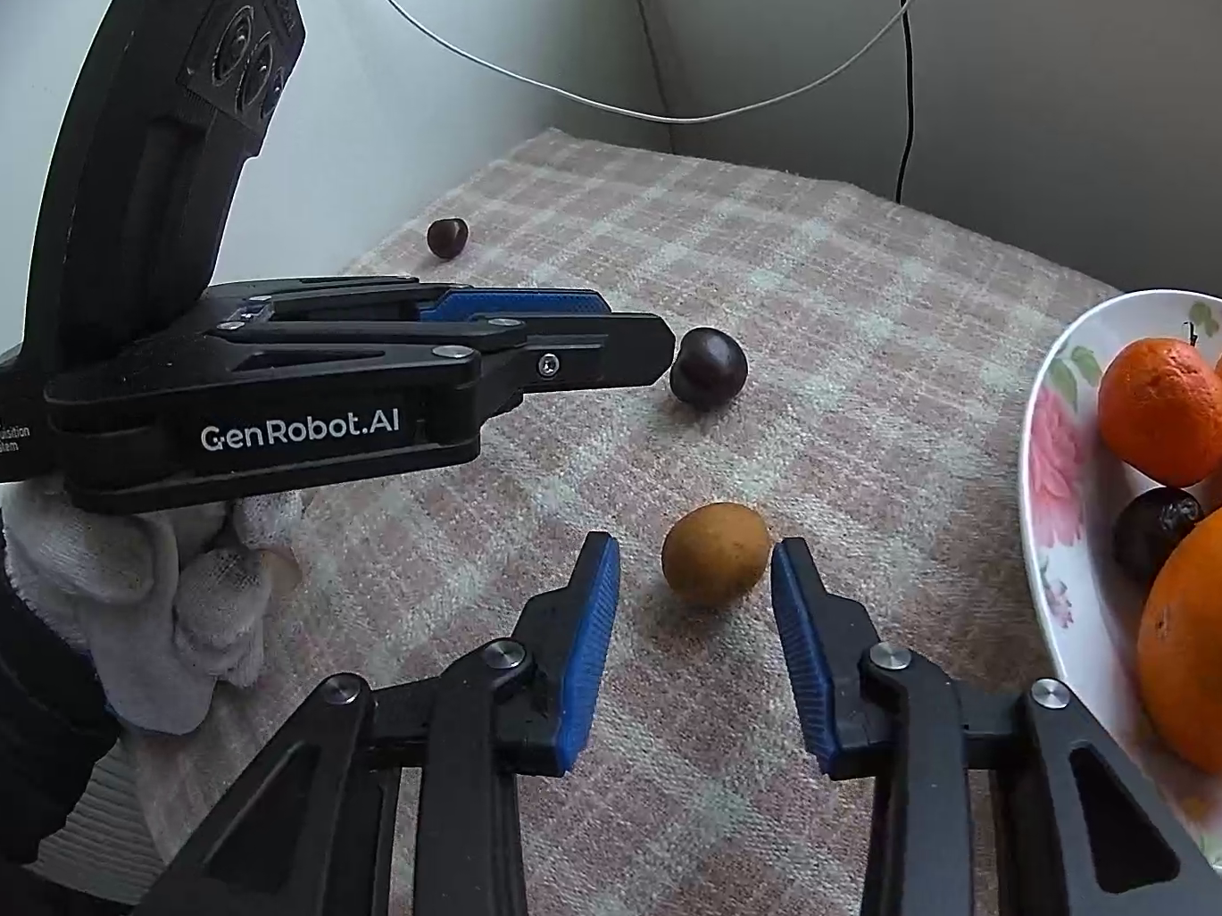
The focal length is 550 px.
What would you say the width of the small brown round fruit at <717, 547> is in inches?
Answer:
I'd put it at 1.1 inches.
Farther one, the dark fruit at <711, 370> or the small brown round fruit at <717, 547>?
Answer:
Probably the dark fruit.
